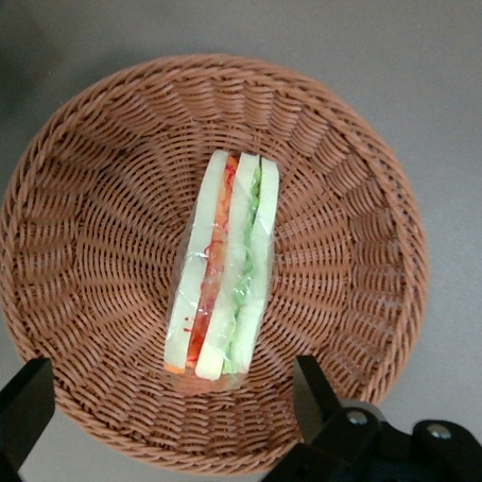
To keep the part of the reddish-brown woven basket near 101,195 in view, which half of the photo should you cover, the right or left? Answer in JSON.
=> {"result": "right"}
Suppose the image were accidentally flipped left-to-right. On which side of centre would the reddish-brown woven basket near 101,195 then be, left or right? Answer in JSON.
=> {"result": "right"}
